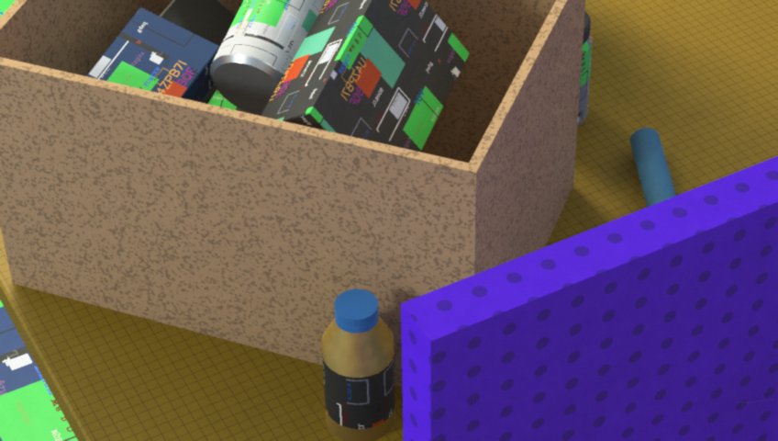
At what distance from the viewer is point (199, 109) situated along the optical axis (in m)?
1.245

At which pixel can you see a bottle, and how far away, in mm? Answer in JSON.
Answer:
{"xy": [359, 369], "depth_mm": 1260}

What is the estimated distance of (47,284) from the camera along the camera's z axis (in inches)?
56.13

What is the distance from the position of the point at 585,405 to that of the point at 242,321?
2.410 feet

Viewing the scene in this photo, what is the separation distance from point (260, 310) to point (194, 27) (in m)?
0.241

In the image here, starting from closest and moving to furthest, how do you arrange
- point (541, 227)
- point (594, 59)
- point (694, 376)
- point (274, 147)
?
point (694, 376) → point (274, 147) → point (541, 227) → point (594, 59)

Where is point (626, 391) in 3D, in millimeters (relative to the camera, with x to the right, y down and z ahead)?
(86, 62, 664)

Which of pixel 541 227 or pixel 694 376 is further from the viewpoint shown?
pixel 541 227

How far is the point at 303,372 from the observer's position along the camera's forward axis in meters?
1.363

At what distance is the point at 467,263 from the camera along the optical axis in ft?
4.086

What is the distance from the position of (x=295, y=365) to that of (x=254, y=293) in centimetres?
6.6

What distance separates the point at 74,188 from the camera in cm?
134.2

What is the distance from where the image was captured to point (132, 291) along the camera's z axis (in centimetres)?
139.4

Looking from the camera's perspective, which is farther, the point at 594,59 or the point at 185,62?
the point at 594,59

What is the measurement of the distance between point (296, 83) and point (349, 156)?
3.66 inches

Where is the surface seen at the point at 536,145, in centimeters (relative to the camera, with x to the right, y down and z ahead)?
(10.8, -5.5, 134.5)

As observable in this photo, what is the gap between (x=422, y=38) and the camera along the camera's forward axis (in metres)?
1.334

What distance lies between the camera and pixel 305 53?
131.4 centimetres
